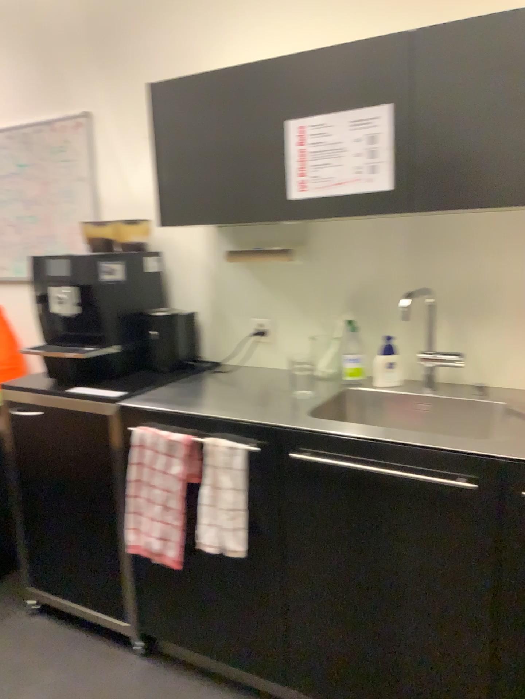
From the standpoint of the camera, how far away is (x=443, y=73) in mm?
1438

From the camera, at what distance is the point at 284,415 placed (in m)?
1.64

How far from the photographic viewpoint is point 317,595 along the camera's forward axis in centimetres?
158

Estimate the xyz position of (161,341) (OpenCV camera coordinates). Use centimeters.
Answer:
(-37, 0, 215)

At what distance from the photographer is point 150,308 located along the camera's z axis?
7.03 ft

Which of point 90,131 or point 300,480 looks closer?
point 300,480

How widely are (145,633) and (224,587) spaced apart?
454 mm

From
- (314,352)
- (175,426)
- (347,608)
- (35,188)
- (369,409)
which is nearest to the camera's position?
(347,608)

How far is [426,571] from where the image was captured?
1408 mm

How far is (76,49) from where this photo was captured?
2.44 meters

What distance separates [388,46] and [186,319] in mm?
1122

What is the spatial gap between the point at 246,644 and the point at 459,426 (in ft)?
2.95

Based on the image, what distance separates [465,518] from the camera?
1.34 m

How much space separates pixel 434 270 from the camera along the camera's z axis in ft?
6.14

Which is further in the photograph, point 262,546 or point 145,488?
point 145,488

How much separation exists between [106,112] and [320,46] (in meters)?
0.98

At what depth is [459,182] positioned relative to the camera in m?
1.46

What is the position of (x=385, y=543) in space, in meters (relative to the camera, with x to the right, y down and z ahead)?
(0.31, 0.50, 1.45)

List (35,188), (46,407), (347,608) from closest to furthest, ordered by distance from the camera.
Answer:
(347,608) < (46,407) < (35,188)

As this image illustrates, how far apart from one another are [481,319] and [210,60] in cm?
131

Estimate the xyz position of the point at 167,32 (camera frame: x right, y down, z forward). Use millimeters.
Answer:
(-347, -1137, 2154)

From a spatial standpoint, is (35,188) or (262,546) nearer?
(262,546)

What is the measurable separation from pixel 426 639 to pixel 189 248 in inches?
61.1
